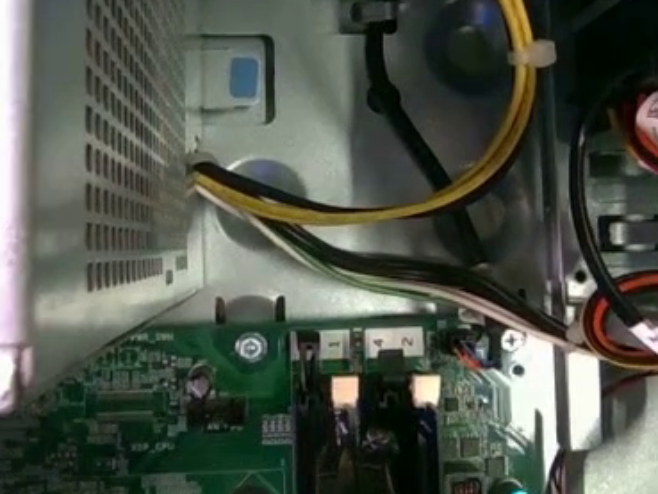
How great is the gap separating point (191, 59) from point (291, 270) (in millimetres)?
66

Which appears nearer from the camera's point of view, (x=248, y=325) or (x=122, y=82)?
(x=122, y=82)

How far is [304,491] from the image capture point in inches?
7.63

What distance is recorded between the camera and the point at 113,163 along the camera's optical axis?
87 millimetres

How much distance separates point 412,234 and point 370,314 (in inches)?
1.06

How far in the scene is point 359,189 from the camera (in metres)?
0.21

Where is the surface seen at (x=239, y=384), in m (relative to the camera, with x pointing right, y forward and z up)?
(-0.024, 0.196, -0.037)

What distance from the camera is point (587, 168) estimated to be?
21.0 centimetres

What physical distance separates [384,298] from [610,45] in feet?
0.30

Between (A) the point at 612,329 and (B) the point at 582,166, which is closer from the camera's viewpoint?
(B) the point at 582,166

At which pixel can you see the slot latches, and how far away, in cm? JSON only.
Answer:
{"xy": [375, 389], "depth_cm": 18.9}

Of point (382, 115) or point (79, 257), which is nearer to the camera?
point (79, 257)

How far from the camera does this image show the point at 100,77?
0.08 metres

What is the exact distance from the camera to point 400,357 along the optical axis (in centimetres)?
19.6

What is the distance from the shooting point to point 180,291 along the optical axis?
0.15 meters

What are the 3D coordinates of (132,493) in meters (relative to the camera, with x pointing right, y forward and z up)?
(-0.053, 0.193, -0.066)

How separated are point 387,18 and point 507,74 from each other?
0.04 m

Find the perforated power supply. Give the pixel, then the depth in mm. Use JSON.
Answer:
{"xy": [125, 29], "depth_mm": 94}

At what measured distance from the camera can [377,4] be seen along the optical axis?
8.13 inches
